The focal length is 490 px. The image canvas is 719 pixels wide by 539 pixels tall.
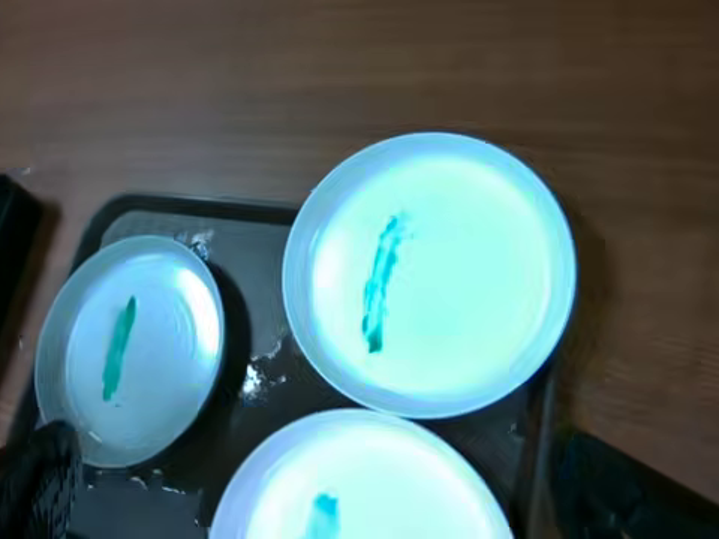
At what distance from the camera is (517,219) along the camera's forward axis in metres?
0.32

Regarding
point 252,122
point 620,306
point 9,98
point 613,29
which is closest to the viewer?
point 620,306

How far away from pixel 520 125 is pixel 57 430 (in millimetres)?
354

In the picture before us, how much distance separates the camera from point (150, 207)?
431 millimetres

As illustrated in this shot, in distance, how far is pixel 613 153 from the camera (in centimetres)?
33.9

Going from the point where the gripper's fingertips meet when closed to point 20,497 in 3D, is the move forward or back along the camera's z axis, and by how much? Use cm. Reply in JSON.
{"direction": "back", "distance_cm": 2.3}

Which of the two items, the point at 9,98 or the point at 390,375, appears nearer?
the point at 390,375

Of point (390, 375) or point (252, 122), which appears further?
point (252, 122)

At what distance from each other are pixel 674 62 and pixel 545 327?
8.26 inches

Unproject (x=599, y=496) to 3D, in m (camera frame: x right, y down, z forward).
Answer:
(0.039, 0.037, 0.082)

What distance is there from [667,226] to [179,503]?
0.38m

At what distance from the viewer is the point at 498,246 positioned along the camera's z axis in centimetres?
32.2

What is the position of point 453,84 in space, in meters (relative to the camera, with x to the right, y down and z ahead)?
(0.073, -0.145, 0.389)

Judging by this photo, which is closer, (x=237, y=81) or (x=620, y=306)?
(x=620, y=306)

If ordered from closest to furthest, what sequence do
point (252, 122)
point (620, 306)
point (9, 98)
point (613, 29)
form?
point (620, 306), point (613, 29), point (252, 122), point (9, 98)

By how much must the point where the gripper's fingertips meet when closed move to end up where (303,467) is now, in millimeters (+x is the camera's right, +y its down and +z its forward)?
(-28, 97, 225)

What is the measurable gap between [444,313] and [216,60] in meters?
0.34

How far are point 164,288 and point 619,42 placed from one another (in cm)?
39.4

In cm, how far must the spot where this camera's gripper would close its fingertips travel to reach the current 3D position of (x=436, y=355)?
23.9

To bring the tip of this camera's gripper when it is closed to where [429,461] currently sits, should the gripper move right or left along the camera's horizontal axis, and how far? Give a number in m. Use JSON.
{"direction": "right", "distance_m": 0.051}

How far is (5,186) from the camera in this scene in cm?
46.3

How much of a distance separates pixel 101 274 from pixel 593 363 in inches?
15.44

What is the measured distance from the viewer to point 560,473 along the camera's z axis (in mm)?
94

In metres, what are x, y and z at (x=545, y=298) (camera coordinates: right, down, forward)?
(0.111, 0.017, 0.302)

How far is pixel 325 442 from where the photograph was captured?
318 mm

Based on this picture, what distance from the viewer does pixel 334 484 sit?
315 mm

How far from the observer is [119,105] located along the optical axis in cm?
49.0
